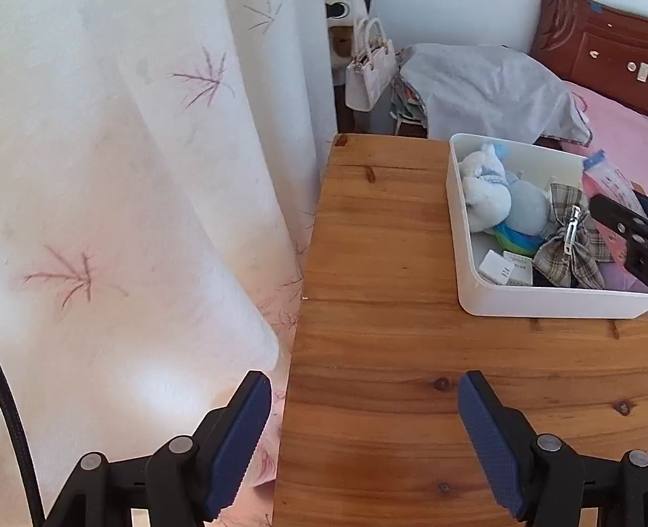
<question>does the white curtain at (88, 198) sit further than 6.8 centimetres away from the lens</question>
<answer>yes</answer>
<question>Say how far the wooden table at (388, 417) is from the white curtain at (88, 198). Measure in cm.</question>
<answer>31.7 centimetres</answer>
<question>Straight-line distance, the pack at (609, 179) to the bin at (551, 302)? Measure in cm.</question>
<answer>18.2 centimetres</answer>
